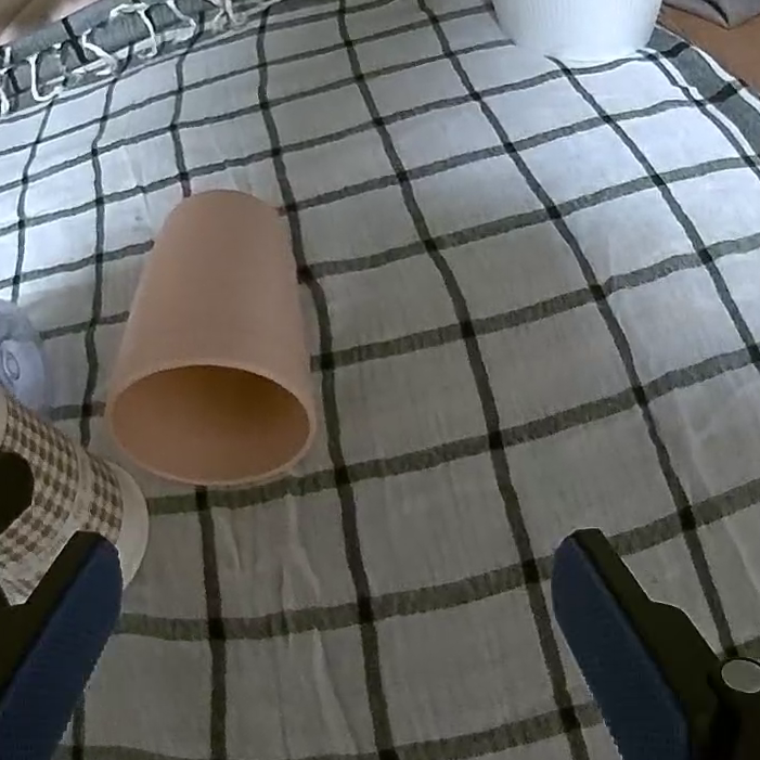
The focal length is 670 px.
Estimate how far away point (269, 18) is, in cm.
47.0
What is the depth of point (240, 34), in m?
0.471
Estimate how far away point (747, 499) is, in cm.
20.4
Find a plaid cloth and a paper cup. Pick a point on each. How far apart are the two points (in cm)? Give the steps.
Plaid cloth: at (617, 298), depth ≈ 26.6 cm
Paper cup: at (202, 294), depth ≈ 22.6 cm
Difference across the image ≈ 16.6 cm
Depth difference = 26.6 - 22.6 = 4.0 cm
Total distance = sqrt(difference across the image^2 + depth difference^2) = sqrt(16.6^2 + 4.0^2) = 17.1 cm
